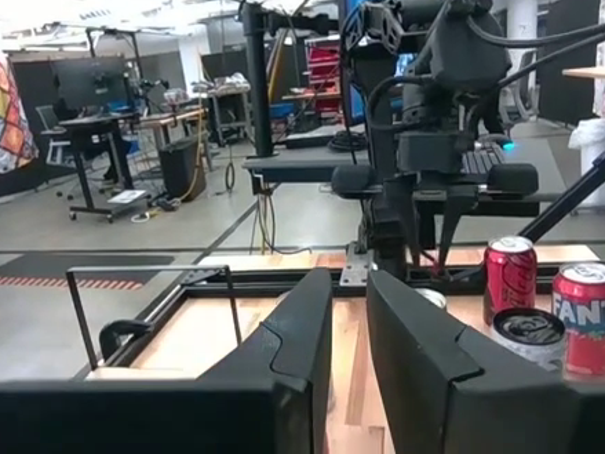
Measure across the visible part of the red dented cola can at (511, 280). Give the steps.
Real size ≈ 5.8 cm
Opposite edges: (487, 280), (535, 280)
Size in the image = 535 - 487 = 48 px
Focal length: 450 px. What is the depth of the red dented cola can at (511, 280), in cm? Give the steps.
Distance from the camera = focal length · real size / size in the image = 450 · 5.8 / 48 = 54.4 cm
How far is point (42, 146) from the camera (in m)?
5.66
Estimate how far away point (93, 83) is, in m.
3.88
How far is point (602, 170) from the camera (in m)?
0.62
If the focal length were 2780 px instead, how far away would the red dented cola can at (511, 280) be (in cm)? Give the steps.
Distance from the camera = focal length · real size / size in the image = 2780 · 5.8 / 48 = 335.9 cm
